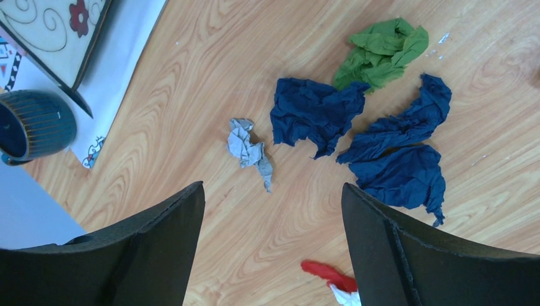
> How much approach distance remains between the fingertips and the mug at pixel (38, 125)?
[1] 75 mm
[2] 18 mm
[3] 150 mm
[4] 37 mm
3
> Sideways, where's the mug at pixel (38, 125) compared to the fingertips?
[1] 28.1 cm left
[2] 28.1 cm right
1
